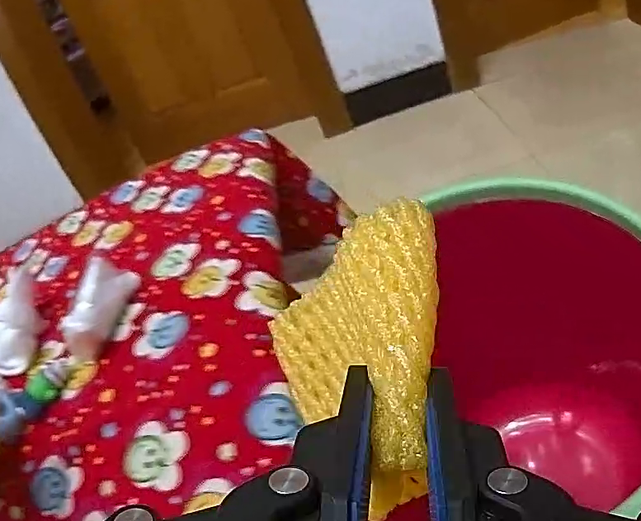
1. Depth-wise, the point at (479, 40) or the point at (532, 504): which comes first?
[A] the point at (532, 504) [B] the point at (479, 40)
[A]
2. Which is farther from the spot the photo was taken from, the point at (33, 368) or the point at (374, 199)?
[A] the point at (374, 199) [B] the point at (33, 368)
[A]
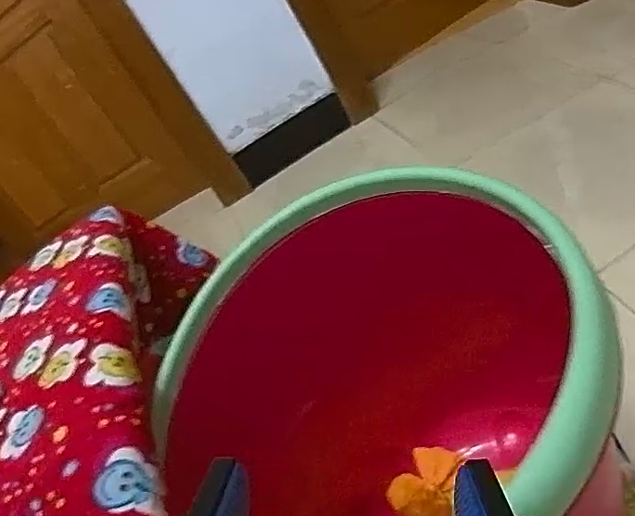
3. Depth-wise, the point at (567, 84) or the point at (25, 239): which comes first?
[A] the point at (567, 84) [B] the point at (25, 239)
[A]
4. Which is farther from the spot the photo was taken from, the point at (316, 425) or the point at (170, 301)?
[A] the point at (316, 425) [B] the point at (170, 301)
[B]
